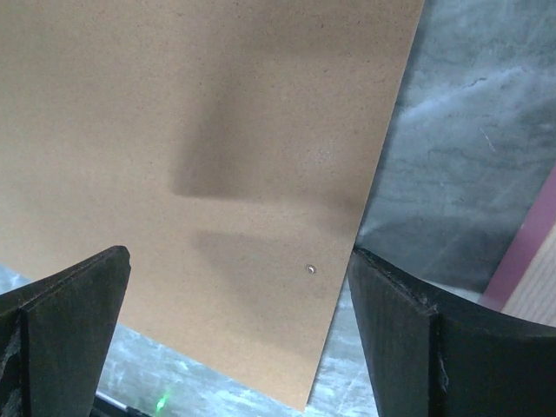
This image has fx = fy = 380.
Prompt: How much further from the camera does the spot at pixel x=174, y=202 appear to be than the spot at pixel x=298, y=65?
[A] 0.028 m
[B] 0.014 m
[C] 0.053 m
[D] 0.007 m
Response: C

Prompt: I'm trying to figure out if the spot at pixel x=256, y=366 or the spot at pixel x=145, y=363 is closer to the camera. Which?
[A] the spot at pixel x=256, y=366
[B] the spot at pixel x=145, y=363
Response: A

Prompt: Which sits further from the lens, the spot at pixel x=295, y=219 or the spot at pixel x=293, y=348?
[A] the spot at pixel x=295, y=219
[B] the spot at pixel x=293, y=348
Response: B

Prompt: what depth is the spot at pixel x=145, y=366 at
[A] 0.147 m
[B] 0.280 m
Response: B

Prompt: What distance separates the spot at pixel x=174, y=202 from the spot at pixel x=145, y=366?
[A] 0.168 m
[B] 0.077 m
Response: A

